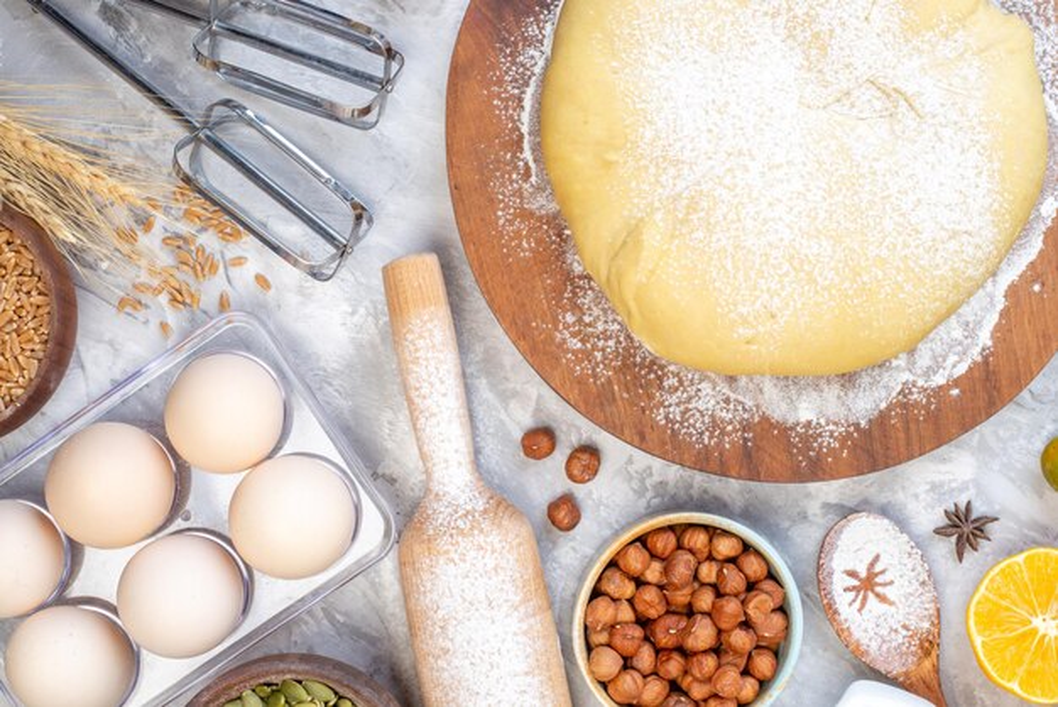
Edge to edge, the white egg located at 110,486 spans 4.3 cm.
